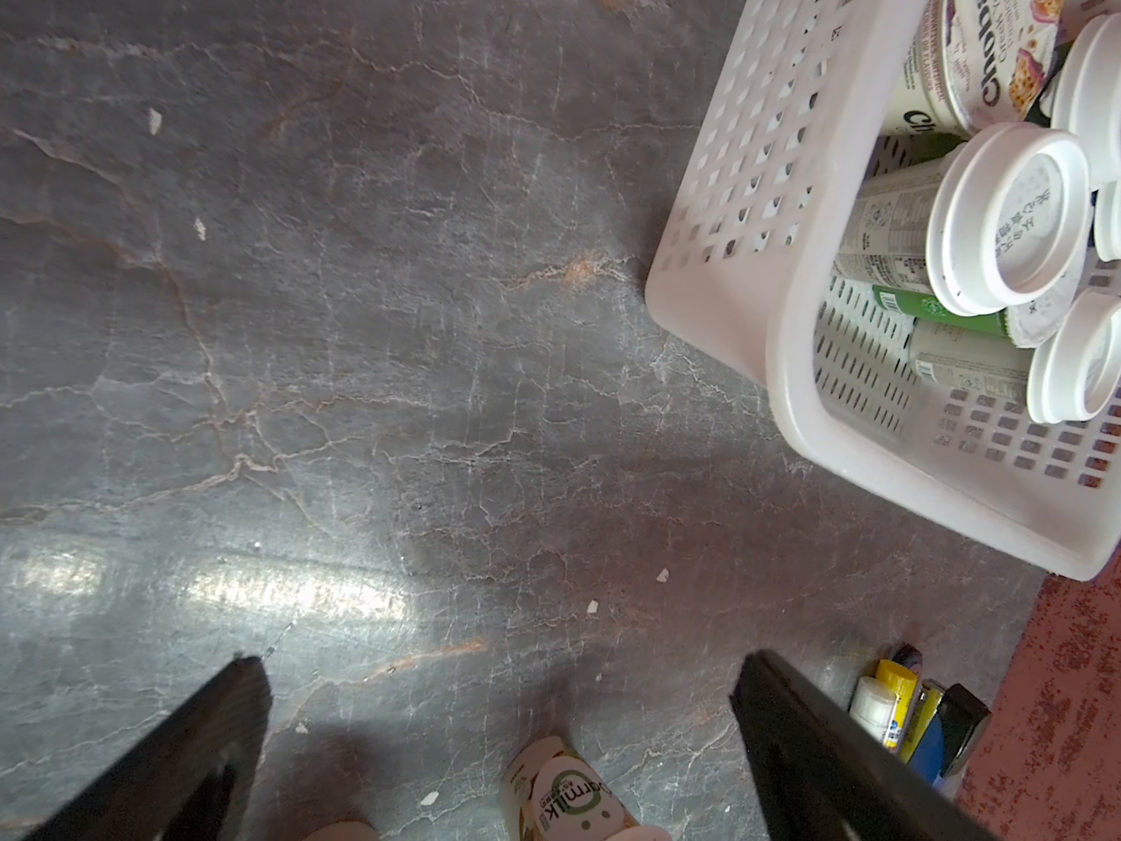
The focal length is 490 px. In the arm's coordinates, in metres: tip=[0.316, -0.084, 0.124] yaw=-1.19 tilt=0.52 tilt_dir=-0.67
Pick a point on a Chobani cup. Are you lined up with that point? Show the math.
Chobani cup: pixel (992, 39)
Going straight down, the gripper lands at: (375, 476)
Error right in the image ~ 0.254 m
Error up in the image ~ 0.162 m
Image right, in the arm's axes = (cos(yaw), sin(yaw)) = (cos(-1.19), sin(-1.19)) = (0.372, -0.928)
Image up, in the arm's axes = (-sin(yaw), cos(yaw)) = (0.928, 0.372)
Move = error right * image right + error up * image up = 0.254 * (0.372, -0.928) + 0.162 * (0.928, 0.372) = (0.245, -0.175) m
Goal = tip + move = (0.316, -0.084) + (0.245, -0.175) = (0.561, -0.259) m
Length of the move = sqrt(0.245**2 + (-0.175)**2) = 0.301 m
Lined up (within 0.02 m)? 0.301 >= 0.02, so no
